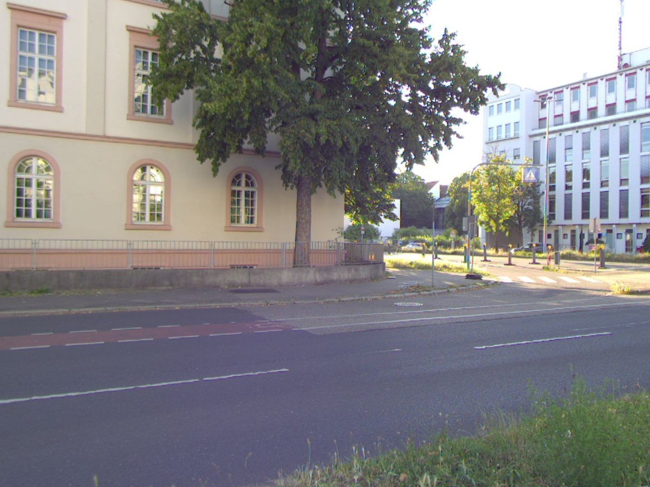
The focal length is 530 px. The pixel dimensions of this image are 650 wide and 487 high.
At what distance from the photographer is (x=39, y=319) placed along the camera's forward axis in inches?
416

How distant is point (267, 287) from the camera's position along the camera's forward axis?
16.2 m

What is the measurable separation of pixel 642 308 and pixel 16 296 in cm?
1472

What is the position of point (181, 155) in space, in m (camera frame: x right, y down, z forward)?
(-5.31, -3.17, 20.15)

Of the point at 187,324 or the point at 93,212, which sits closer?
the point at 187,324

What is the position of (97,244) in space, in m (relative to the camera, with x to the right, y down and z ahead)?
(-7.85, 0.03, 19.02)

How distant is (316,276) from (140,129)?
822cm

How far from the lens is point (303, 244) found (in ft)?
63.1

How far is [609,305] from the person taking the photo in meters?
12.2

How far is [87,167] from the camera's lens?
18.8 meters

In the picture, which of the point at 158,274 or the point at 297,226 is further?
the point at 297,226

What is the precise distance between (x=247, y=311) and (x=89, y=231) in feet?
32.4

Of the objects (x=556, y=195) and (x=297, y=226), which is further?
(x=556, y=195)

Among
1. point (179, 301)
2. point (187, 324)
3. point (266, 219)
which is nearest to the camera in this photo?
point (187, 324)

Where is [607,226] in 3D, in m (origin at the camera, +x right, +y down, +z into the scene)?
(35.21, -2.00, 63.63)

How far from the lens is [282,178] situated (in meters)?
19.1

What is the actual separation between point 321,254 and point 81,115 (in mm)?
10206

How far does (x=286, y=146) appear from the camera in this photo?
15.4 meters

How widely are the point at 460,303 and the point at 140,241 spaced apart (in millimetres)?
12032

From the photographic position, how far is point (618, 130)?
5957 centimetres

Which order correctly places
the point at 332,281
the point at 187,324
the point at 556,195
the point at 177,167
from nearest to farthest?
1. the point at 187,324
2. the point at 332,281
3. the point at 177,167
4. the point at 556,195

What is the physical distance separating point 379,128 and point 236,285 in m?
6.79

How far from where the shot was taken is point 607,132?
60.8 meters
